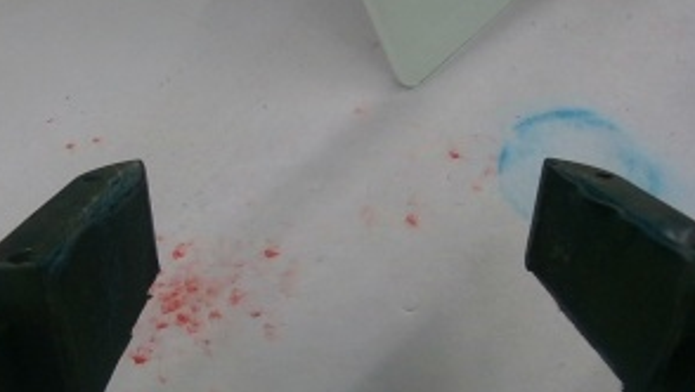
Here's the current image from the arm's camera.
Pixel (398, 149) is how far from the camera in centimeters? Round it. Answer in JSON. -> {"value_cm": 18}
What's the depth to pixel (50, 29) in centimeters? Round it. Answer in JSON. -> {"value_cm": 27}
I'm trying to tell which is farther from the camera, pixel (405, 183) or pixel (24, 126). Answer in JSON. -> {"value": "pixel (24, 126)"}
Need depth of pixel (351, 171) from the camera. Answer in centimeters. Round it. Answer in JSON. -> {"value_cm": 18}
I'm checking: pixel (154, 79) further than 14 cm from the camera? Answer in JSON. -> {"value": true}
